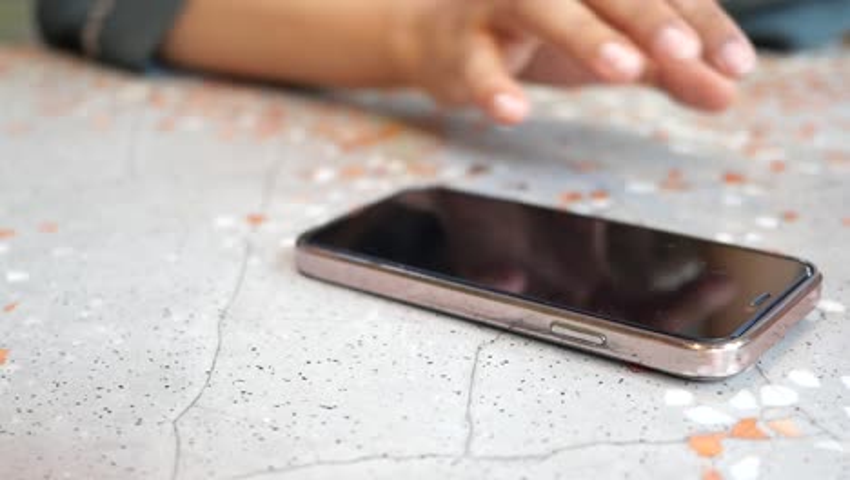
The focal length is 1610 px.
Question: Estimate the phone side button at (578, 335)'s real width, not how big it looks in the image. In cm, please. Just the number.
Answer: 0.3

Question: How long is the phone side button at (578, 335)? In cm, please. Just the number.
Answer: 1.3

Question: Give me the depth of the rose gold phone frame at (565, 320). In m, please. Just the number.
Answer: 0.381

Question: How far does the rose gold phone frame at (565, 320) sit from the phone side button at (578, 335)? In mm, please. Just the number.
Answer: 5

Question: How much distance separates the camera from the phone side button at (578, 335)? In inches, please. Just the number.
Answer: 14.9

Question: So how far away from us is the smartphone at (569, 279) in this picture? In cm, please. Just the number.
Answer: 40.0

